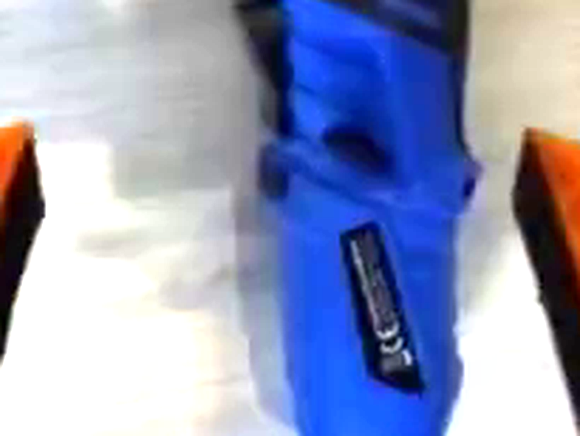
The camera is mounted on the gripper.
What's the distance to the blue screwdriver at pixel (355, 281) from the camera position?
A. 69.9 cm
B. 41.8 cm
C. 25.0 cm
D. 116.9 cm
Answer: C.
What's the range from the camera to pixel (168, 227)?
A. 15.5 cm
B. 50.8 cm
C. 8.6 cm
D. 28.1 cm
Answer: D.
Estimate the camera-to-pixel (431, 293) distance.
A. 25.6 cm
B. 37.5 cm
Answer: A.
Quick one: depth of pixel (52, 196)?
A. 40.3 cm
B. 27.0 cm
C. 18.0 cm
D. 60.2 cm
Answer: B.
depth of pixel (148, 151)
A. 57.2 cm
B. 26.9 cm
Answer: B.
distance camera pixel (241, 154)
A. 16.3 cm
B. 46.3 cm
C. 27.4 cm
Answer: C.
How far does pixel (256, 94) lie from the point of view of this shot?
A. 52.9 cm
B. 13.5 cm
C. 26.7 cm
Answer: C.
